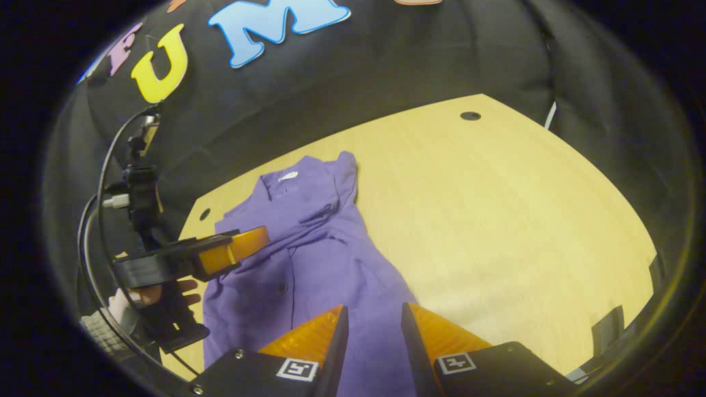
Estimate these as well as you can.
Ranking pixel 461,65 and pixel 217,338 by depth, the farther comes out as pixel 461,65.
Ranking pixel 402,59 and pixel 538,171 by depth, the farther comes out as pixel 402,59.
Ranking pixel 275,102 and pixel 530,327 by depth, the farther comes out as pixel 275,102.
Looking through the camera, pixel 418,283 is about 24.0 centimetres away.
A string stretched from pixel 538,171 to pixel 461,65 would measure 44.6 centimetres.
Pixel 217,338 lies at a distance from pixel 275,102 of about 66.0 centimetres.
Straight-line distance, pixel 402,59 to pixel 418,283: 61.2 centimetres.
